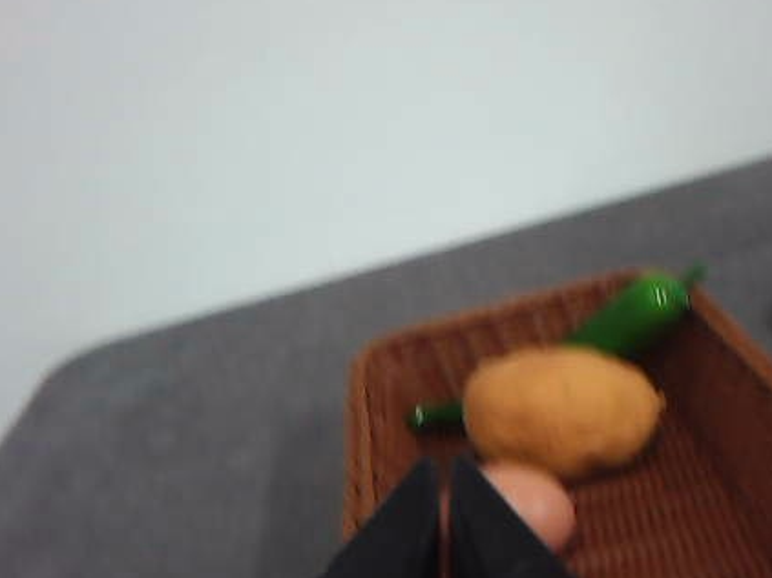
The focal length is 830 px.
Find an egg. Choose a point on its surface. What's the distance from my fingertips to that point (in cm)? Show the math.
Where the fingertips would meet: at (451, 480), depth: about 12.3 cm
Egg: at (533, 495), depth: about 34.5 cm
Ahead = object depth - fingertip depth = 34.5 - 12.3 = 22.2 cm
Right of the fingertips: about 3.6 cm
Down from the fingertips: about 5.9 cm
Total distance = sqrt(ahead^2 + right^2 + down^2) = sqrt(22.2^2 + 3.6^2 + 5.9^2) = 23.3 cm
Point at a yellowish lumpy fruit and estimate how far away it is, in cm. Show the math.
Position in the image: (570, 409)
Edges: (466, 384), (651, 433)
Size in pixels = sqrt((651 - 466)^2 + (433 - 384)^2) = 191 px
Physical size: about 9.0 cm
Depth = focal length * physical size / size in pixels = 830 * 9.0 / 191 = 39.1 cm
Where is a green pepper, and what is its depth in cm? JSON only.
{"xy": [643, 312], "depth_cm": 42.6}
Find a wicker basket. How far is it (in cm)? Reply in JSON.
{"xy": [756, 544], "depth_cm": 34.2}
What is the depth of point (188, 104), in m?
0.693
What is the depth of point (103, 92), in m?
0.679
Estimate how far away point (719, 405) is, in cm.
38.9
